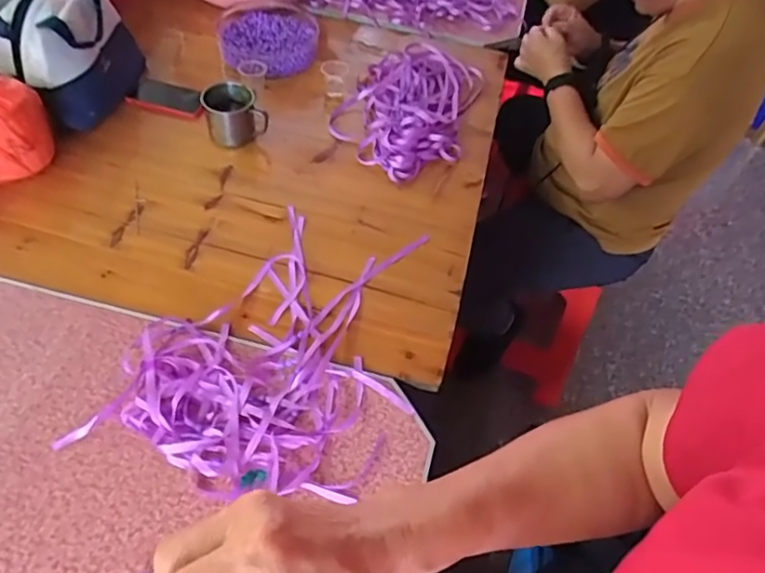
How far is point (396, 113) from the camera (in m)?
1.087
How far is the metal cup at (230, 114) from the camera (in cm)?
101.7
